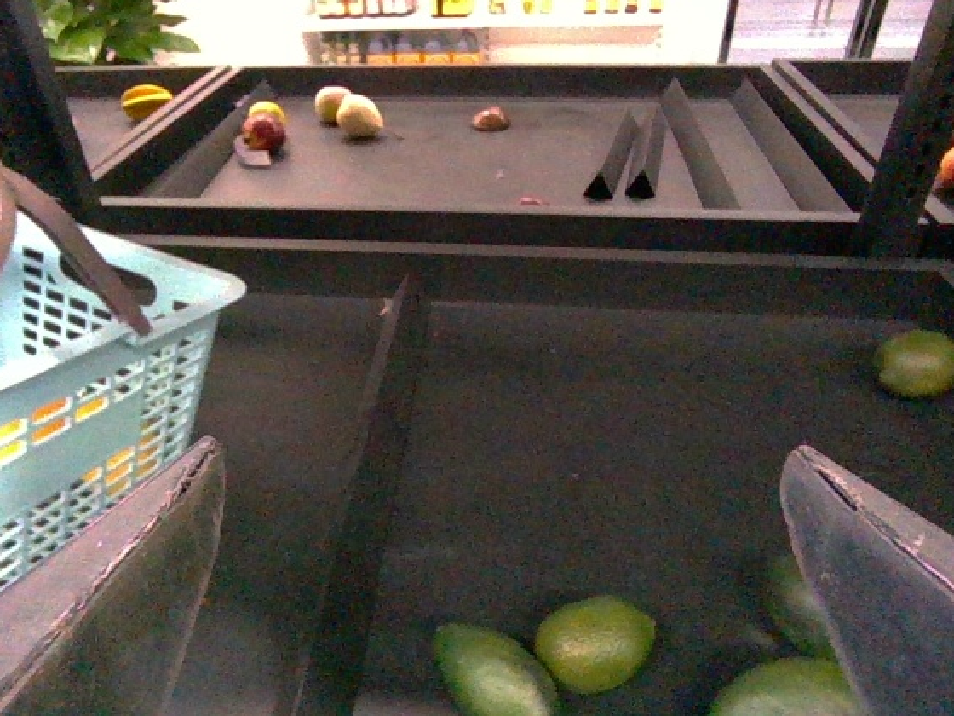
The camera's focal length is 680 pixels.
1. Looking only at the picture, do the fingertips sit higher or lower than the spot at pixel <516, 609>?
Higher.
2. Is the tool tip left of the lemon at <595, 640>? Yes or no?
Yes.
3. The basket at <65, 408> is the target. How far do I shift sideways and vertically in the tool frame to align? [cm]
22 to the left / 16 down
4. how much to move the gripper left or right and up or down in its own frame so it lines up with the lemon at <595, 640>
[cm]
9 to the right / 33 down
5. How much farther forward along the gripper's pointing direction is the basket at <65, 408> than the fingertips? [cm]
22
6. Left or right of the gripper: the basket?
left
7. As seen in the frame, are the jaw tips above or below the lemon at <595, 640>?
Above.
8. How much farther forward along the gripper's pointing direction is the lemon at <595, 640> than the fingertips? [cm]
20
